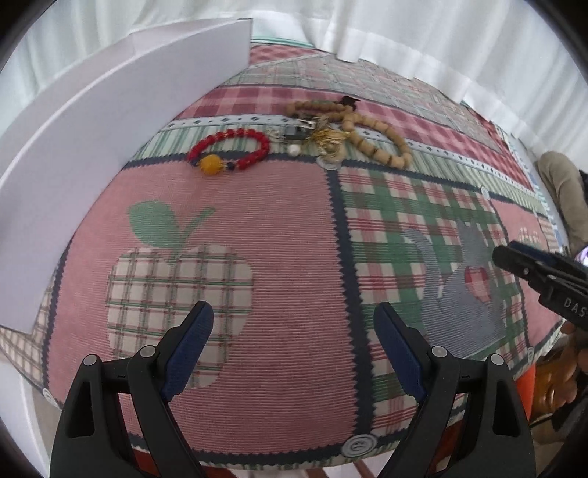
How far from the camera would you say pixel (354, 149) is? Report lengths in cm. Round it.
Maybe 22cm.
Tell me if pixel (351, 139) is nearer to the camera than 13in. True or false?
True.
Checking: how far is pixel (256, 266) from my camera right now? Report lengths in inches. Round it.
6in from the camera.
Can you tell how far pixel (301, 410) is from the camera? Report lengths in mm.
I'd say 106mm.
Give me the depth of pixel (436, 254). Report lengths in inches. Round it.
It's about 7in away.
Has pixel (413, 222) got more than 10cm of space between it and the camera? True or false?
True.
